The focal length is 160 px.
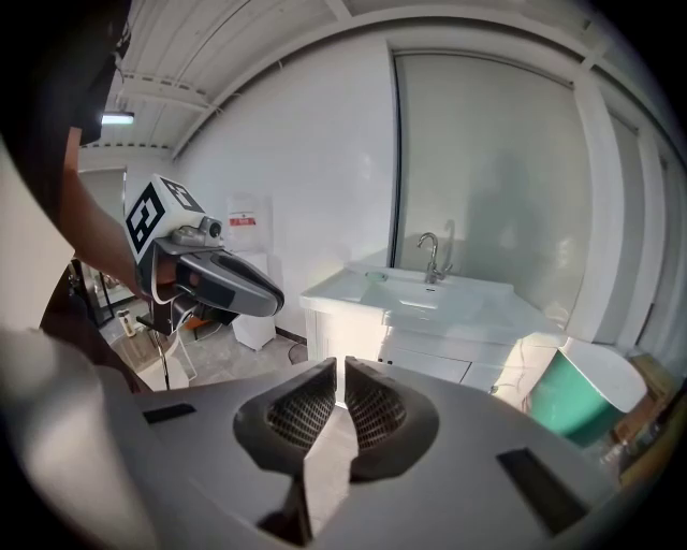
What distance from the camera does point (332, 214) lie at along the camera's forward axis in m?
0.951

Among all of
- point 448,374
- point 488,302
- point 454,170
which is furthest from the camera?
point 454,170

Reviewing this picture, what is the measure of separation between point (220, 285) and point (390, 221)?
0.846m

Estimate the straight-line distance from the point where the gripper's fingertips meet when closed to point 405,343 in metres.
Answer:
0.465

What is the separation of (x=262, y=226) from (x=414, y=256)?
115.6cm

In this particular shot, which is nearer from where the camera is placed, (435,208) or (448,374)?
(448,374)

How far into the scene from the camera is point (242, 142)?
1102mm

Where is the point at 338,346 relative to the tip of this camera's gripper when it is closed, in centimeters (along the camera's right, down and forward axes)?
(-1.5, 22.5, 50.2)

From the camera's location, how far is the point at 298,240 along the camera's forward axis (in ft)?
3.595

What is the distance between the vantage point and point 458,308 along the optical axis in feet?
2.029

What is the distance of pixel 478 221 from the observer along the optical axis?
0.752m

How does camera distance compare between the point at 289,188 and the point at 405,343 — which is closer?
the point at 405,343

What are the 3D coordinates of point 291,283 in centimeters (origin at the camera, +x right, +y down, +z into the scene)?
(-40.8, 5.6, 121.9)

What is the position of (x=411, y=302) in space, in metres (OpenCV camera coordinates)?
(0.338, 0.133, 0.773)

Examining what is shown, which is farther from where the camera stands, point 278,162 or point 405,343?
point 278,162

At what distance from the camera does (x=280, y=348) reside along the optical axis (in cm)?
131.1

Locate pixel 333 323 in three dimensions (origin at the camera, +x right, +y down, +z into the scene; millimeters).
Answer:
(-40, 178, 586)

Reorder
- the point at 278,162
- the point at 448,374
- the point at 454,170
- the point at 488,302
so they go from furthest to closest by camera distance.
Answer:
the point at 278,162 → the point at 454,170 → the point at 488,302 → the point at 448,374

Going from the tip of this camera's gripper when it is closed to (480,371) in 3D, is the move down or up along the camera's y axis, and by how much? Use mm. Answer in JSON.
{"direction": "down", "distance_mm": 262}

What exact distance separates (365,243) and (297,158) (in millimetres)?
756

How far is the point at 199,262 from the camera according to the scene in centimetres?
12.5

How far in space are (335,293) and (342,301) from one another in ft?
0.381

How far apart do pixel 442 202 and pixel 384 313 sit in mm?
777

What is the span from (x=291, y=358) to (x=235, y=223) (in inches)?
44.48

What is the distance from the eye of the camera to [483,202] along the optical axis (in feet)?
2.334

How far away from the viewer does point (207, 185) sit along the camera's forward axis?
145.4cm

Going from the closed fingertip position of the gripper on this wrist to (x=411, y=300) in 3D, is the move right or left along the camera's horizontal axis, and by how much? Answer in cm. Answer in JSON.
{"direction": "right", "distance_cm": 34.4}
